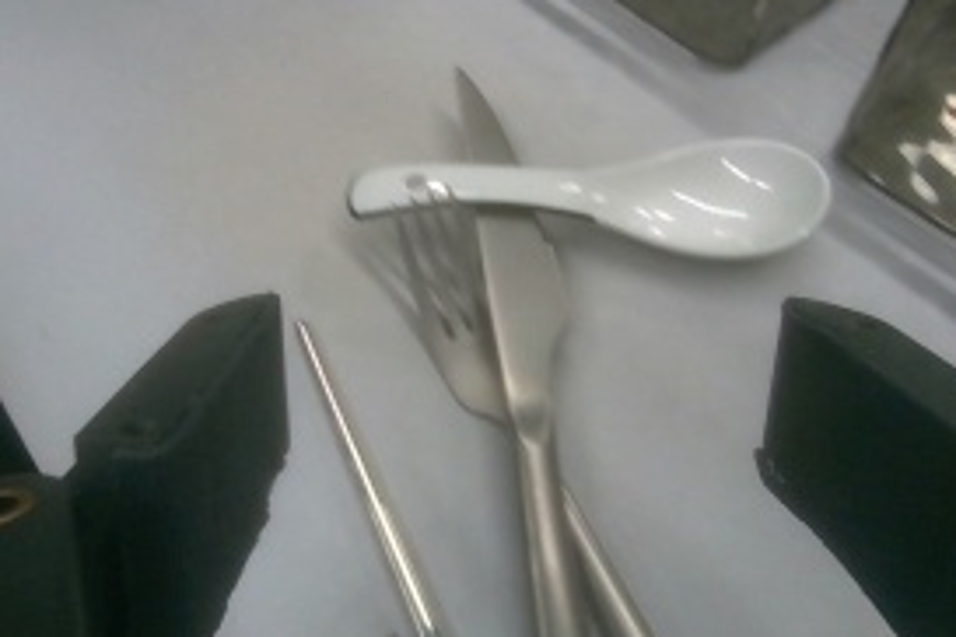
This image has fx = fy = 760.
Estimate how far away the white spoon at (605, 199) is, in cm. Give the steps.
Physical size ~ 13.3 cm
Endpoints: (351, 199), (828, 199)
Apparent size = 828 - 351 = 477 px
Depth = focal length * physical size / apparent size = 760 * 13.3 / 477 = 21.2 cm
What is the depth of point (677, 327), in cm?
21.3
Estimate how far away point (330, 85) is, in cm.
27.0
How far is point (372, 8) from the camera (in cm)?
29.2
